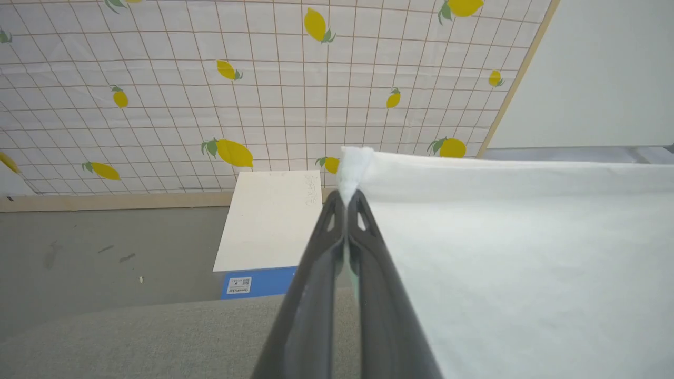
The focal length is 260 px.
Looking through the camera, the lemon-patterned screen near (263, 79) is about 0.547 m away.
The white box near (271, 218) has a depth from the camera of 0.603 m.
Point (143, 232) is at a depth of 0.721 m.
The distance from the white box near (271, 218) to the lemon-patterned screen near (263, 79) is 0.309 m.
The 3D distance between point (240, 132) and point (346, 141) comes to 0.265 m.
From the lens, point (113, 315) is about 0.267 m away.
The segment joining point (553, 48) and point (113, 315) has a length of 1.154 m.
